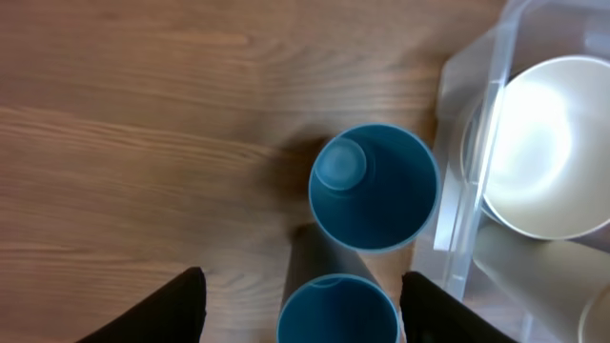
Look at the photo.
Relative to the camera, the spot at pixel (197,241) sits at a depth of 38.3 centimeters.
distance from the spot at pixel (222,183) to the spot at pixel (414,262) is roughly 26.0 centimeters
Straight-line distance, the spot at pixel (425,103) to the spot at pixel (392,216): 18.0 centimeters.
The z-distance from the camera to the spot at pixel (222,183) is 37.5 centimeters.
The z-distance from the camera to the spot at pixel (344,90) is 36.6 centimeters.
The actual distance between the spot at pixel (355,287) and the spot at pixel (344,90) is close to 22.2 centimeters.
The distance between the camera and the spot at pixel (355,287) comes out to 32.3 centimeters.
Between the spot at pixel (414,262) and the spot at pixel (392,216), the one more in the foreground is the spot at pixel (392,216).
